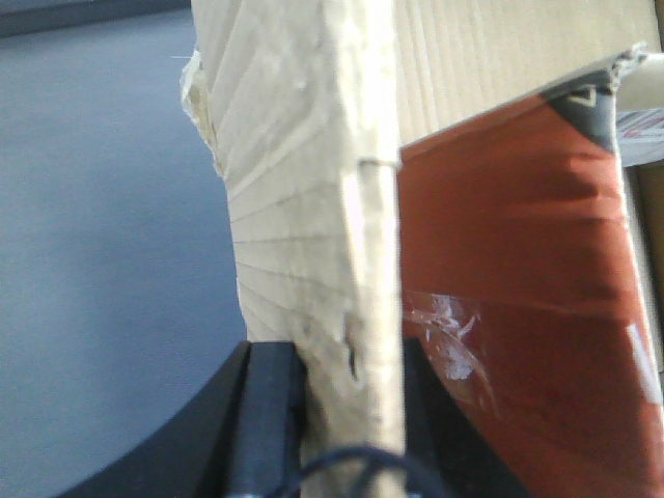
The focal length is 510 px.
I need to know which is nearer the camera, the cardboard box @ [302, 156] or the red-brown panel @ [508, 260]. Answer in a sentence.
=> Comparing the cardboard box @ [302, 156] with the red-brown panel @ [508, 260], the nearer to the camera is the cardboard box.
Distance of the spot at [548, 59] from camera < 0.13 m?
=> No
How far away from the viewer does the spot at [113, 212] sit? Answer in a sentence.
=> From the look of it, the spot at [113, 212] is 0.609 m from the camera.
